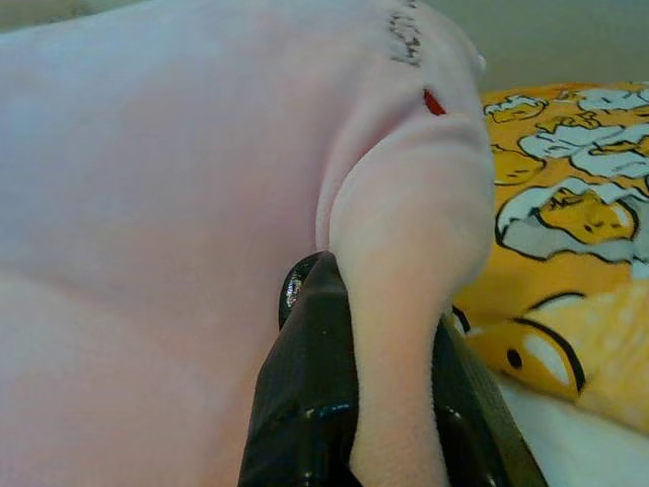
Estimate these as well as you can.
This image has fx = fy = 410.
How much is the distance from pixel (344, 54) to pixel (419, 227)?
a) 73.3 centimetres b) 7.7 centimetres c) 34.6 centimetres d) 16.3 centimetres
b
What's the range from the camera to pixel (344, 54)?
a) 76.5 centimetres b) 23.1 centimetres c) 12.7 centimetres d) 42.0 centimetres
c
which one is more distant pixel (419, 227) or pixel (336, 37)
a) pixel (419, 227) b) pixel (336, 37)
b
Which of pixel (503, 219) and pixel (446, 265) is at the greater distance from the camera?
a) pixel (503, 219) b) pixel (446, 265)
a
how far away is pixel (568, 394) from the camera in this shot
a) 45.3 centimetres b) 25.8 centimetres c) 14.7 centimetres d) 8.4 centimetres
b
